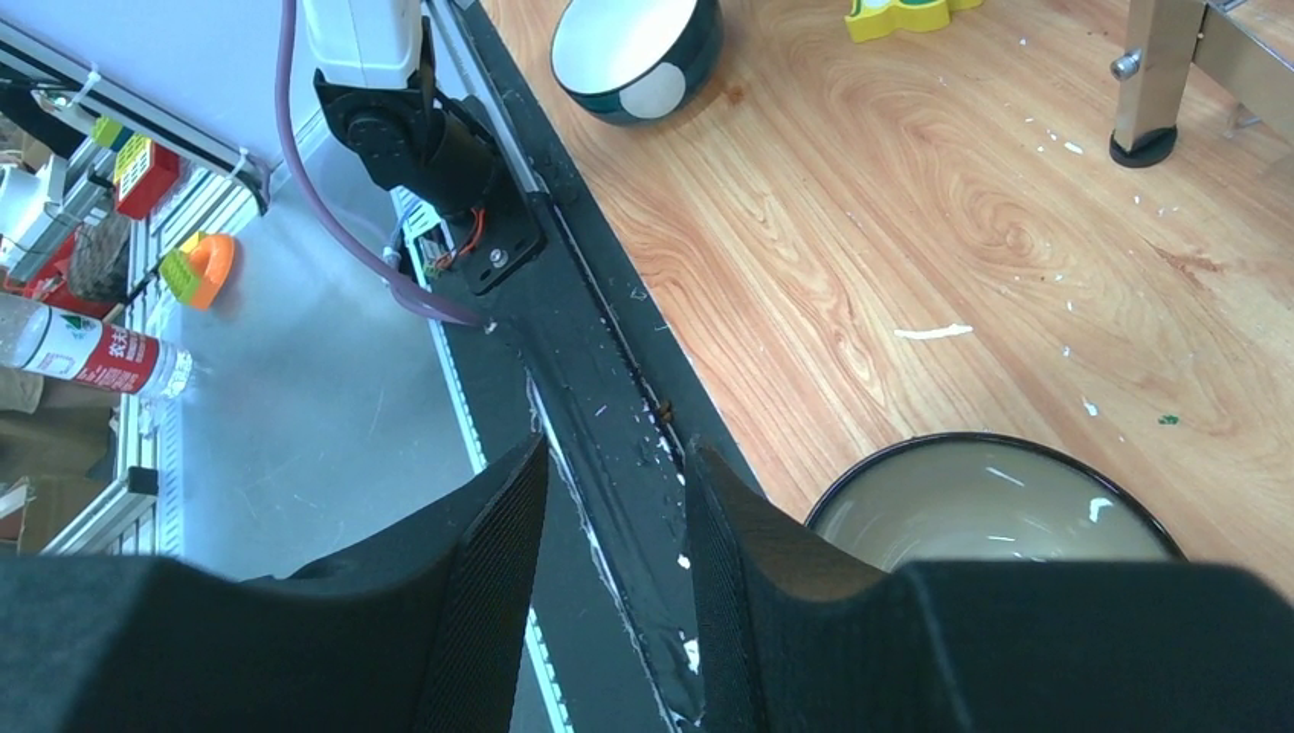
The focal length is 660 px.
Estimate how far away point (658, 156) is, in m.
0.440
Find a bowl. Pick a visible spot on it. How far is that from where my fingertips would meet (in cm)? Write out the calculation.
Where the fingertips would meet: pixel (614, 449), depth ~ 14.9 cm
Bowl: pixel (608, 41), depth ~ 44.5 cm
Ahead = object depth - fingertip depth = 44.5 - 14.9 = 29.6 cm
Right of the fingertips ~ -1.7 cm
Down from the fingertips ~ -23.8 cm
Distance = sqrt(ahead**2 + right**2 + down**2) = sqrt(29.6**2 + (-1.7)**2 + (-23.8)**2) = 38.0 cm
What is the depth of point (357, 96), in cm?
39.8
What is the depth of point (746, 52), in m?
0.427
